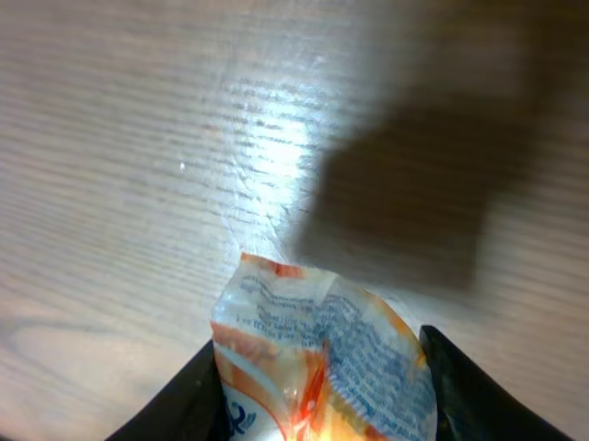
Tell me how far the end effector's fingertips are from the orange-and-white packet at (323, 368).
2.3 centimeters
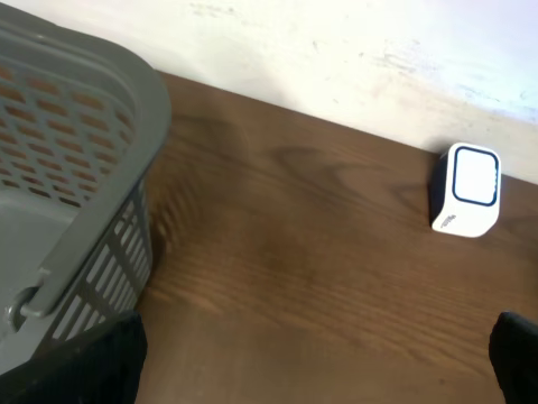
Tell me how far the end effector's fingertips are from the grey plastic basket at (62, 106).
32.9 centimeters
